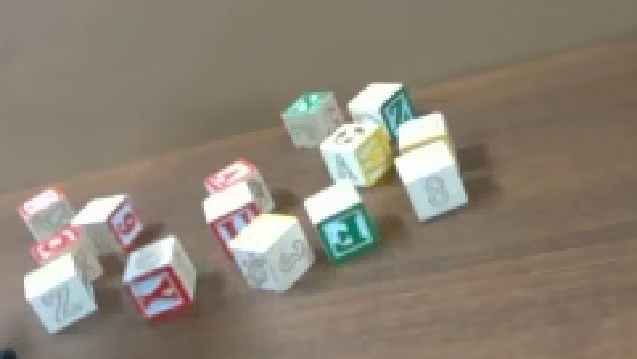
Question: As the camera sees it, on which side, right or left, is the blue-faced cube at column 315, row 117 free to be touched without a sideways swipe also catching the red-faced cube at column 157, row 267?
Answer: Right.

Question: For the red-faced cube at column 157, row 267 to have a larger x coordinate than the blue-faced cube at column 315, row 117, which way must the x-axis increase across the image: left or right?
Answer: Left.

